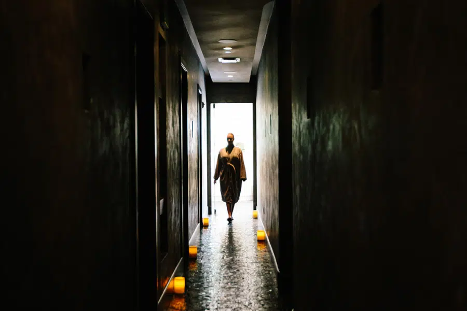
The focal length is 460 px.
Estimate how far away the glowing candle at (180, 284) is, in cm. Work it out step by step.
Opposite edges: (179, 276), (179, 294)
True size ≈ 16.6 cm
Size in the image = 294 - 276 = 18 px
Distance = focal length × true size / size in the image = 460 × 16.6 / 18 = 424.2 cm
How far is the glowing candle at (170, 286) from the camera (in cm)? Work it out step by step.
Opposite edges: (172, 278), (171, 293)
True size ≈ 13.9 cm
Size in the image = √((172 - 171)² + (293 - 278)²) = 15 px
Distance = focal length × true size / size in the image = 460 × 13.9 / 15 = 426.3 cm
